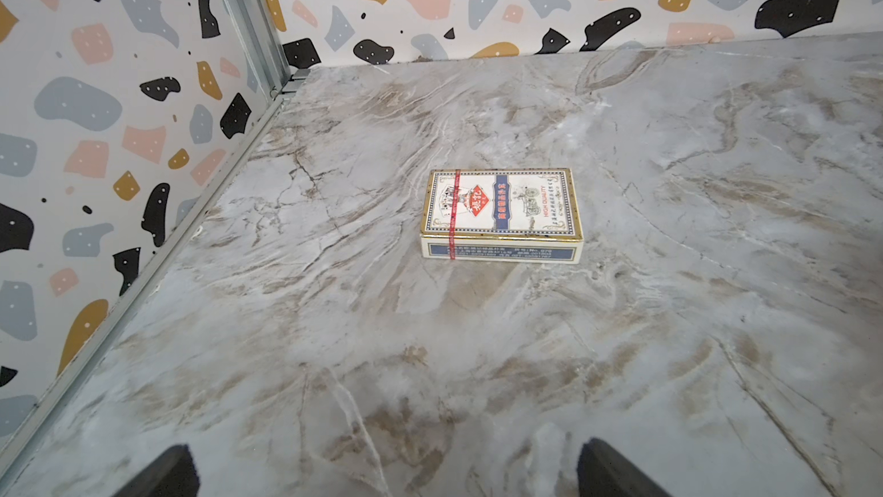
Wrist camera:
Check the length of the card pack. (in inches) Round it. 3 inches
